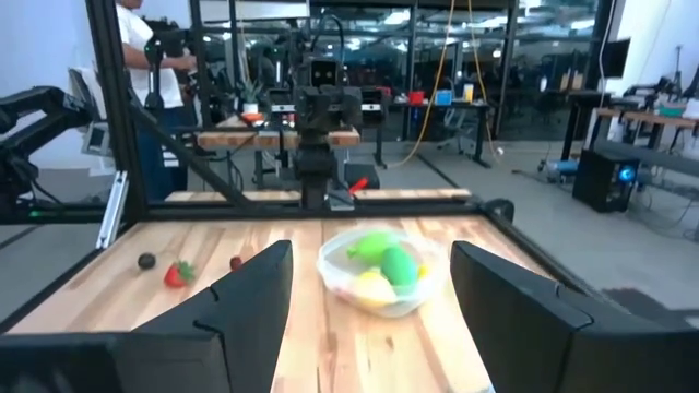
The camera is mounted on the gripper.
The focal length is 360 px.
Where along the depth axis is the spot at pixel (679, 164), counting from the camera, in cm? Approximately 276.0 centimeters
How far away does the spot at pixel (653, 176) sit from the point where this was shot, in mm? Approximately 3028 millimeters
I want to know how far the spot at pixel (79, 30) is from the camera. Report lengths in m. Approximately 3.161 meters
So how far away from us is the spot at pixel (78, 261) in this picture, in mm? Approximately 561 millimeters
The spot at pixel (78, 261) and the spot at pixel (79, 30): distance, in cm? Approximately 364.7 centimeters
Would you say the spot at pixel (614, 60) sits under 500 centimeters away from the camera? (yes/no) Yes
